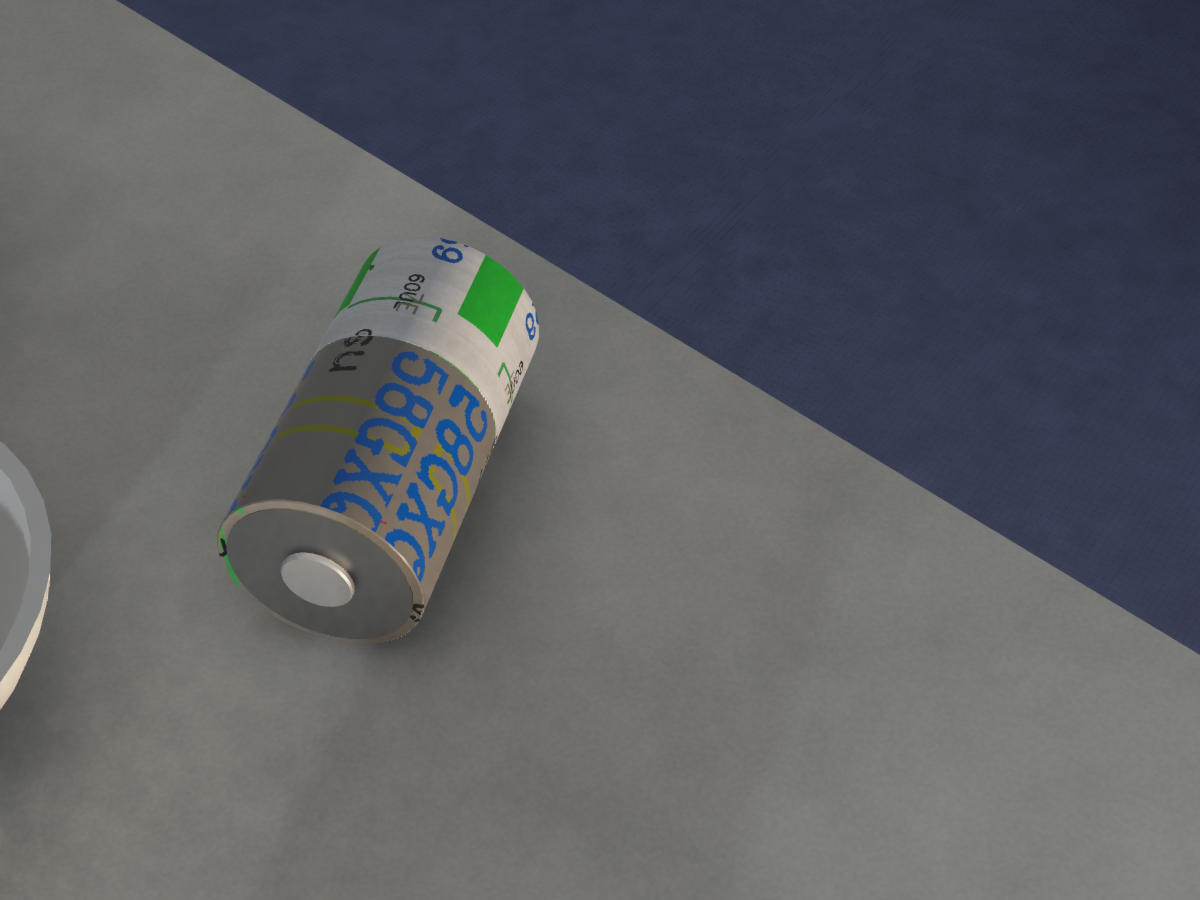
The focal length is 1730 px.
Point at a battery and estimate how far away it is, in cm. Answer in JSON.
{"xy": [382, 443], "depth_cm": 25.8}
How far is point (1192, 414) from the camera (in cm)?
209.9
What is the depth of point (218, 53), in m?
2.702
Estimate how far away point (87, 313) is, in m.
0.328
